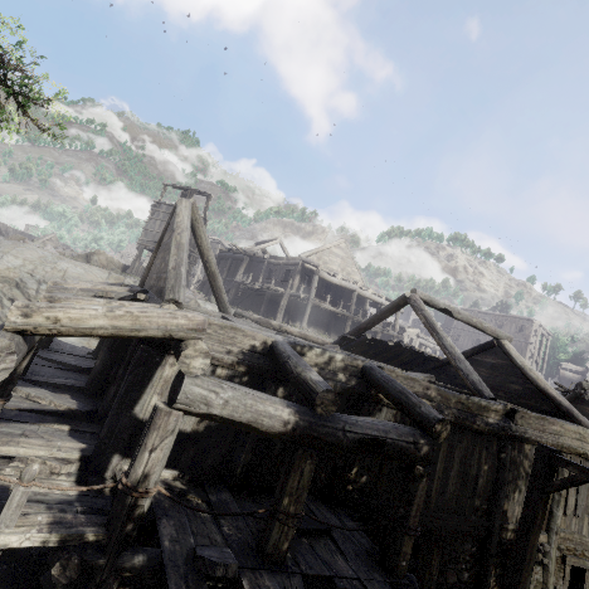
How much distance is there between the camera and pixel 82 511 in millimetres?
5544

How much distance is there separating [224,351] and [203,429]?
1549 mm

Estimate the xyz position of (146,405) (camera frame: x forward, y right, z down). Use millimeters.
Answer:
(7275, -2750, 2045)

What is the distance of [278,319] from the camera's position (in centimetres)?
2825

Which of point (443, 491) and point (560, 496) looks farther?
point (560, 496)

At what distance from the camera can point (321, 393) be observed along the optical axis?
6.33m

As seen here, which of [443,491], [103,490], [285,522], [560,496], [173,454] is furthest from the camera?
[560,496]

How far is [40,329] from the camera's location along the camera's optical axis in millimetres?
4812

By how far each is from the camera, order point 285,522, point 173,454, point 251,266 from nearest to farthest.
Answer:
point 285,522, point 173,454, point 251,266

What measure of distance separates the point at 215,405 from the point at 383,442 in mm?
2908

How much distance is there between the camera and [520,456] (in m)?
11.5

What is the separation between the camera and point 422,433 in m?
7.25

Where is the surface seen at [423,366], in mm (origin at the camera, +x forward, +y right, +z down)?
(20302, 6151, 3486)

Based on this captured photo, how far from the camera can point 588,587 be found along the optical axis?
498 inches

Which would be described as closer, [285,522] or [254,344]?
[285,522]

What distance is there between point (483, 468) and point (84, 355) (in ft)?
44.9

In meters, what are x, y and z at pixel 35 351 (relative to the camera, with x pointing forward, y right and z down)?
(10.28, -6.95, 1.53)

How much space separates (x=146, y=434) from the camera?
5.27m

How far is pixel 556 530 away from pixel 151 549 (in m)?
11.6

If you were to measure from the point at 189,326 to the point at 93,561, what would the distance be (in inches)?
121

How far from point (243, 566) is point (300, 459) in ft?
5.20

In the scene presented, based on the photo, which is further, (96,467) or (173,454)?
(173,454)

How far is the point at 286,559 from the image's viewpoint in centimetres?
620
